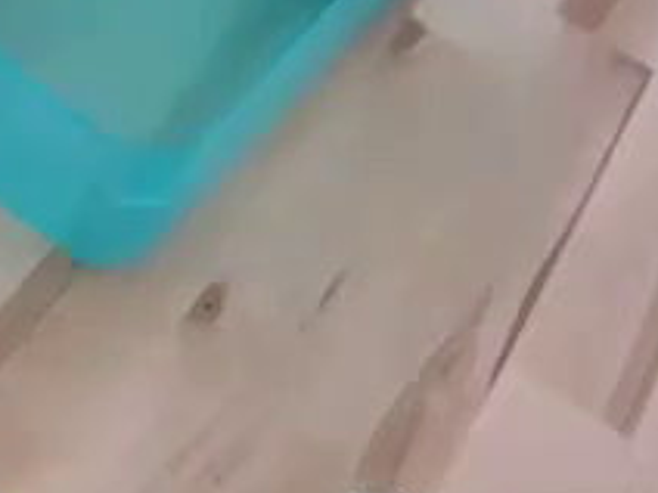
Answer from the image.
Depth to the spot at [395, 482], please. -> Maybe 0.291 m.
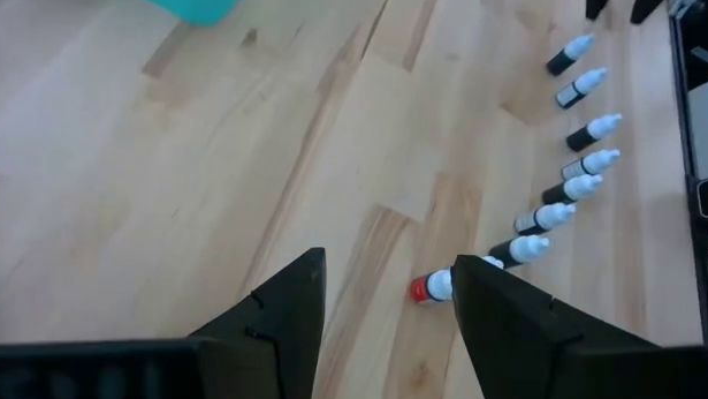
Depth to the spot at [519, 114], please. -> Maybe 0.342 m.
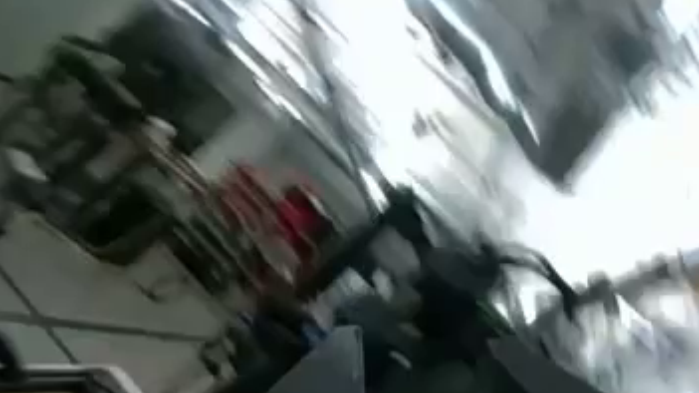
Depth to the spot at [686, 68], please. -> Maybe 2.045 m.
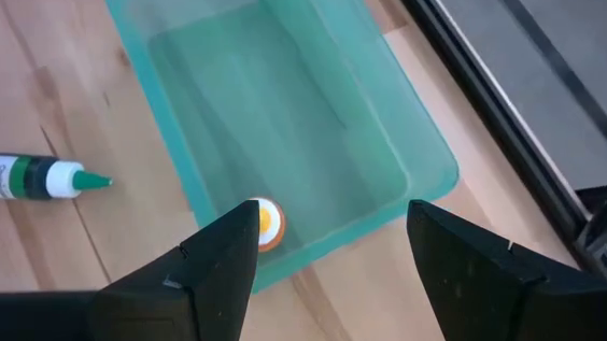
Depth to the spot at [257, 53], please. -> Maybe 0.330 m.
